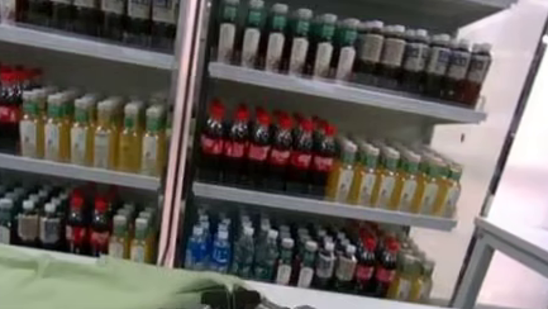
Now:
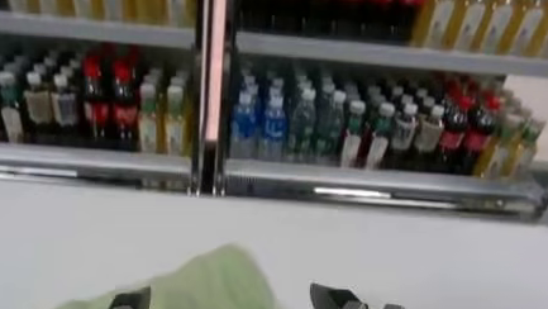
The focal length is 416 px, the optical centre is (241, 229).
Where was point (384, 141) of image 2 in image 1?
[310, 270]
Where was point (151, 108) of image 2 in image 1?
[120, 233]
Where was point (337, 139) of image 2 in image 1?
[272, 267]
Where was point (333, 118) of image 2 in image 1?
[268, 250]
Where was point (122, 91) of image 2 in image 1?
[98, 219]
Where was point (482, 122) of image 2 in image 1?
[387, 259]
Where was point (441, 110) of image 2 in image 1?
[353, 248]
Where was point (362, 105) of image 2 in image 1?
[291, 241]
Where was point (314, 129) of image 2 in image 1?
[253, 258]
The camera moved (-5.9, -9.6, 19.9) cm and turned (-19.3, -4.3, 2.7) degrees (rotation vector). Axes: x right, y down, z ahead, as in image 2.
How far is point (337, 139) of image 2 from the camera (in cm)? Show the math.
In image 1: (272, 267)
Lens distortion: small
With the camera's turn undone = (272, 267) rotated by (19.3, 4.3, -2.7) degrees = (304, 122)
Disparity in x = 304 - 337 = -33 px
Pixels from centre = 304 - 241 = 63 px
Depth = (focal length × move right - pixels from centre × move ahead) / disparity = (416 × (-5.9) - 63 × 19.9) / (-33) = (-2454.4 - 1253.7) / (-33) = -3708.1 / (-33) = 112.4 cm
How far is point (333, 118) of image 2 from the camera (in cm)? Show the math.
In image 1: (268, 250)
Lens distortion: small
With the camera's turn undone = (268, 250) rotated by (19.3, 4.3, -2.7) degrees = (299, 104)
Disparity in x = 299 - 333 = -34 px
Pixels from centre = 299 - 241 = 58 px
Depth = (focal length × move right - pixels from centre × move ahead) / disparity = (416 × (-5.9) - 58 × 19.9) / (-34) = (-2454.4 - 1154.2) / (-34) = -3608.6 / (-34) = 106.1 cm
